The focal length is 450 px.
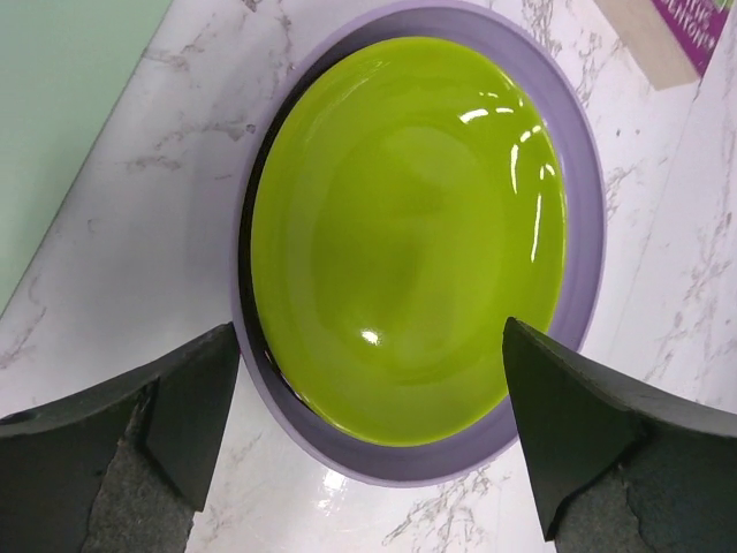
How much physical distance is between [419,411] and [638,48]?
25.8 centimetres

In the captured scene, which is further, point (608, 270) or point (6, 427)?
point (608, 270)

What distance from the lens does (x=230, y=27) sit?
15.5 cm

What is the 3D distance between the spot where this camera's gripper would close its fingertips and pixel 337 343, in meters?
0.026

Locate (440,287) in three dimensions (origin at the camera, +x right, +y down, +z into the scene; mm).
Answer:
(28, 4, 193)

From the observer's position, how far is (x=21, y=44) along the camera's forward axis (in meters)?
0.125

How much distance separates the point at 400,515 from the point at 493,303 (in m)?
0.117

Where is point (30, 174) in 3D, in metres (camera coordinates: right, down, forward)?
(-0.100, -0.030, 0.130)

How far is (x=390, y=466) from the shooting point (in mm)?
185

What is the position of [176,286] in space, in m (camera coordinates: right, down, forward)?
(-0.069, 0.003, 0.156)

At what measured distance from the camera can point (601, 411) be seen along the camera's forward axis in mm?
84

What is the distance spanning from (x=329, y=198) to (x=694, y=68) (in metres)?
0.256

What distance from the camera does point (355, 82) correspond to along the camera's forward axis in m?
0.153

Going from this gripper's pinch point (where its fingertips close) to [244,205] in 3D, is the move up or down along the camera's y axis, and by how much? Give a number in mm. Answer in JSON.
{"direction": "up", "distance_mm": 42}

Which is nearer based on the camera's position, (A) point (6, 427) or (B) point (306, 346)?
(A) point (6, 427)

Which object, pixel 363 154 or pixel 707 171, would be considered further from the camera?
pixel 707 171

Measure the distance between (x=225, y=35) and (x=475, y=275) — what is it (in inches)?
5.30

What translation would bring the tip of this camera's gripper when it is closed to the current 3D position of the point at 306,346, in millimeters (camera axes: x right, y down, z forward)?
(-23, 6, 13)

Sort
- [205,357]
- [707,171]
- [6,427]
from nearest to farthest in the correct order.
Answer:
[6,427] → [205,357] → [707,171]

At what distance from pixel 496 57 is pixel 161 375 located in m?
0.183

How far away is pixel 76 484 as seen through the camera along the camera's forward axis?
6.9 centimetres

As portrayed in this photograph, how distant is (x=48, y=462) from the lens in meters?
0.063

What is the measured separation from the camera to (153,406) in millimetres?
92

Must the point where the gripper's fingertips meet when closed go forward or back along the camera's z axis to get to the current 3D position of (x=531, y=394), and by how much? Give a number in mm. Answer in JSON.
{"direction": "back", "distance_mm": 28}

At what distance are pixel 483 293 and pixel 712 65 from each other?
294 mm

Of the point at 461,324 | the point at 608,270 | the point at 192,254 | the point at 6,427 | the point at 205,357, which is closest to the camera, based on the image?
the point at 6,427

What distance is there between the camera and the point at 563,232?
205mm
